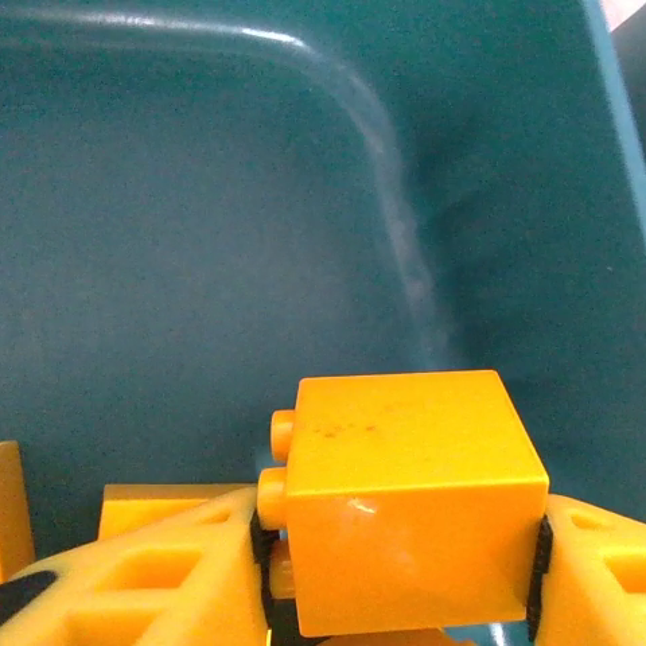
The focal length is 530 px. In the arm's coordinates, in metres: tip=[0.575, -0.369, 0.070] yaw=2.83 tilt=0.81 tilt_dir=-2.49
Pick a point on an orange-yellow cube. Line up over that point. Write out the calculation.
Orange-yellow cube: pixel (408, 498)
Spot straight below the gripper: (402, 520)
Gap right in the picture ≈ -0.009 m
Gap up in the picture ≈ 0.006 m
Picture right, in the arm's axes = (cos(yaw), sin(yaw)) = (cos(2.83), sin(2.83)) = (-0.952, 0.307)
Picture up, in the arm's axes = (-sin(yaw), cos(yaw)) = (-0.307, -0.952)
Move = gap right * picture right + gap up * picture up = -0.009 * (-0.952, 0.307) + 0.006 * (-0.307, -0.952) = (0.007, -0.008) m
New position = tip + move = (0.575, -0.369) + (0.007, -0.008) = (0.582, -0.377) m
Length of the move = sqrt(0.007^2 + (-0.008)^2) = 0.011 m
Lined up before moving (within 0.02 m)? 0.011 < 0.02, so yes
